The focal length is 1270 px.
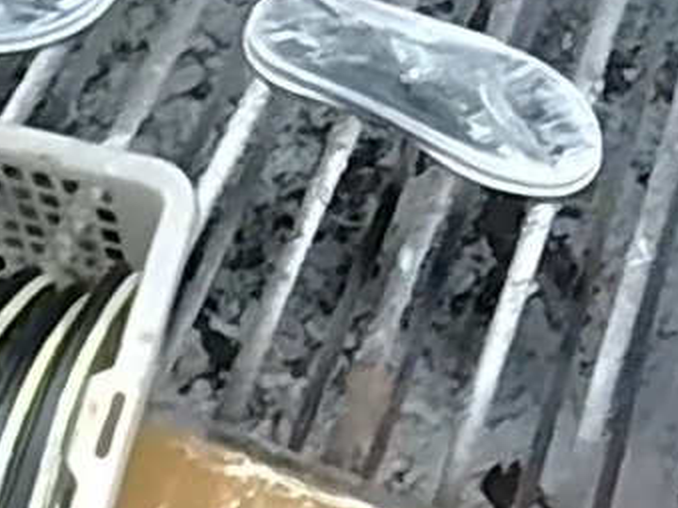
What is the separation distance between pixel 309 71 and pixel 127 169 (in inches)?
10.95

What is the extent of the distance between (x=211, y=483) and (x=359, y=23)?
0.316 metres

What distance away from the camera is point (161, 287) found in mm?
523

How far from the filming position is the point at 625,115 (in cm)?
134.3

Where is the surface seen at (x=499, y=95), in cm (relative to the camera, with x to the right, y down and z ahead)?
(9.9, -9.8, 77.5)

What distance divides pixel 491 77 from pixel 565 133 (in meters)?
0.057

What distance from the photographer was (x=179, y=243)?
1.745 ft

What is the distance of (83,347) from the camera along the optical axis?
0.514 meters

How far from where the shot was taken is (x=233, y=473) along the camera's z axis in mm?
660

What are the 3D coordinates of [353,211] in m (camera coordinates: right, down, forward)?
(0.016, -0.048, 1.405)

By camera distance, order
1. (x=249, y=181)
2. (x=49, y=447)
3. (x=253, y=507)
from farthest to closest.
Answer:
(x=249, y=181), (x=253, y=507), (x=49, y=447)

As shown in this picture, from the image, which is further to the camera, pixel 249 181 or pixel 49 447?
pixel 249 181

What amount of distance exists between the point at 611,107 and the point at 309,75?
675mm

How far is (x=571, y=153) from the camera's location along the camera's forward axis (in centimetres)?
76.5

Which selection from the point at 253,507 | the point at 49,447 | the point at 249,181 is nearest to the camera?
the point at 49,447

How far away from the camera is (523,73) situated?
2.592 feet

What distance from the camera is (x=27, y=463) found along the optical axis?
49.5cm

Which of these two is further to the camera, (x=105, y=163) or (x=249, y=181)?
(x=249, y=181)

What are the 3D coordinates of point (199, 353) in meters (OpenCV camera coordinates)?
(-0.145, 0.102, 1.335)

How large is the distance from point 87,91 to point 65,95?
0.026 metres

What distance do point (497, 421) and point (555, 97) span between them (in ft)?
2.036

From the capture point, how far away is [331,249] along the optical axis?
140.4cm

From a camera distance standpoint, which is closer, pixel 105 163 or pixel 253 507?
pixel 105 163
